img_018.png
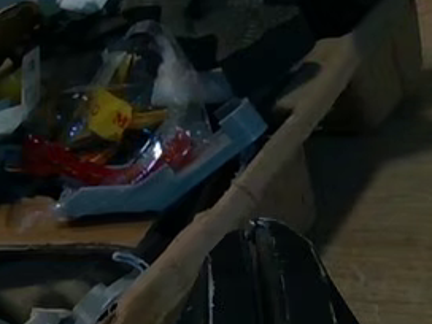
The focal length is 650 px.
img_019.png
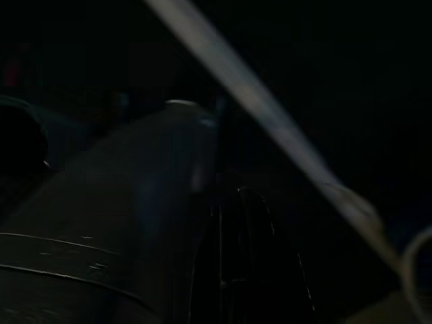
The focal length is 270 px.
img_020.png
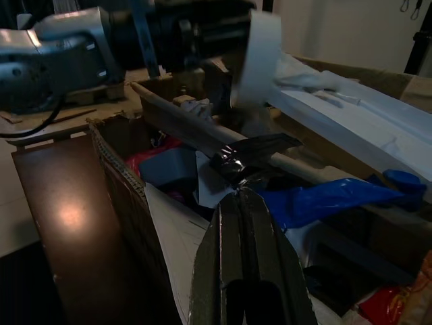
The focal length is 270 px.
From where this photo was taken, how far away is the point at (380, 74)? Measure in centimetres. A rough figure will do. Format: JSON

{"result_cm": 37}

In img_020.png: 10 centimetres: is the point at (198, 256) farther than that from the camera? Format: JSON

{"result": false}

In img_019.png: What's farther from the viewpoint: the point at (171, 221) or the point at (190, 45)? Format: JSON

{"result": "point at (190, 45)"}

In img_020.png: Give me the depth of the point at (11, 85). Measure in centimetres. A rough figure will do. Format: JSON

{"result_cm": 20}

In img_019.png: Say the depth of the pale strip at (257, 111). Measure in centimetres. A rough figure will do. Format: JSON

{"result_cm": 60}

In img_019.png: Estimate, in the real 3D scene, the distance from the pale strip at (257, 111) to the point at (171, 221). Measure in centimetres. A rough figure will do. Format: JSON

{"result_cm": 52}

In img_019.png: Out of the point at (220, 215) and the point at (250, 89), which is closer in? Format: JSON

{"result": "point at (220, 215)"}

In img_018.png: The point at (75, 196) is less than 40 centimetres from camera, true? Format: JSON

{"result": true}

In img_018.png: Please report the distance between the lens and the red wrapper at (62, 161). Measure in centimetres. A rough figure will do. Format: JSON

{"result_cm": 24}

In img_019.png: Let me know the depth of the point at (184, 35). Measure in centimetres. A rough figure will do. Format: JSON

{"result_cm": 56}

